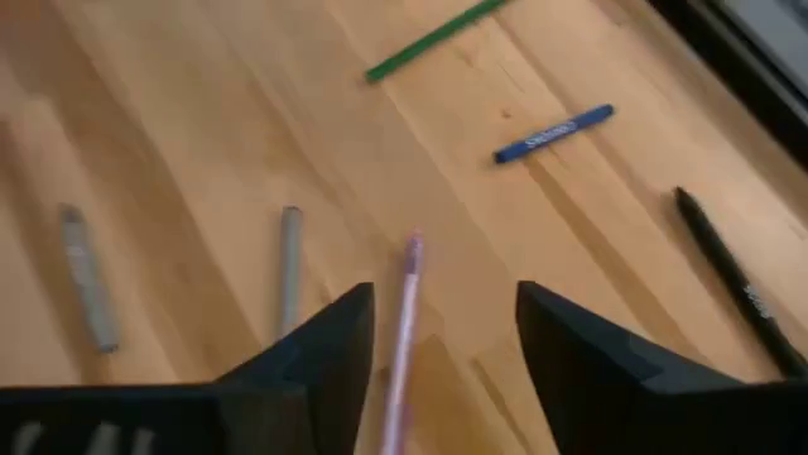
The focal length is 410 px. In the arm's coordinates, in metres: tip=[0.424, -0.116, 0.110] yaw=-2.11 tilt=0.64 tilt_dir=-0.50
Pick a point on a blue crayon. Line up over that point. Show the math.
Blue crayon: at (553, 133)
Spot straight below the gripper: (437, 322)
Gap right in the picture: about 0.070 m
Gap up in the picture: about 0.109 m
Picture right, in the arm's axes = (cos(yaw), sin(yaw)) = (cos(-2.11), sin(-2.11)) = (-0.513, -0.858)
Picture up, in the arm's axes = (-sin(yaw), cos(yaw)) = (0.858, -0.513)
Move = gap right * picture right + gap up * picture up = 0.070 * (-0.513, -0.858) + 0.109 * (0.858, -0.513) = (0.058, -0.116) m
Target = tip + move = (0.424, -0.116) + (0.058, -0.116) = (0.482, -0.232) m
Length of the move = sqrt(0.058^2 + (-0.116)^2) = 0.130 m
Lined up to begin with (within 0.02 m)? 0.130 >= 0.02, so no
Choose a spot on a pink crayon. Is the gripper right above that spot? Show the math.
Pink crayon: at (403, 321)
Spot straight below the gripper: (437, 322)
Gap right in the picture: about -0.019 m
Gap up in the picture: about 0.000 m
Picture right, in the arm's axes = (cos(yaw), sin(yaw)) = (cos(-2.11), sin(-2.11)) = (-0.513, -0.858)
Picture up, in the arm's axes = (-sin(yaw), cos(yaw)) = (0.858, -0.513)
Move = gap right * picture right + gap up * picture up = -0.019 * (-0.513, -0.858) + 0.000 * (0.858, -0.513) = (0.010, 0.016) m
Target = tip + move = (0.424, -0.116) + (0.010, 0.016) = (0.434, -0.100) m
Length of the move = sqrt(0.010^2 + 0.016^2) = 0.019 m
Lined up (within 0.02 m)? 0.019 < 0.02, so yes
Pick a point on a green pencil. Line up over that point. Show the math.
Green pencil: at (434, 37)
Spot straight below the gripper: (437, 322)
Gap right in the picture: about 0.001 m
Gap up in the picture: about 0.176 m
Picture right, in the arm's axes = (cos(yaw), sin(yaw)) = (cos(-2.11), sin(-2.11)) = (-0.513, -0.858)
Picture up, in the arm's axes = (-sin(yaw), cos(yaw)) = (0.858, -0.513)
Move = gap right * picture right + gap up * picture up = 0.001 * (-0.513, -0.858) + 0.176 * (0.858, -0.513) = (0.150, -0.091) m
Target = tip + move = (0.424, -0.116) + (0.150, -0.091) = (0.574, -0.207) m
Length of the move = sqrt(0.150^2 + (-0.091)^2) = 0.175 m
Lined up to begin with (within 0.02 m)? 0.175 >= 0.02, so no
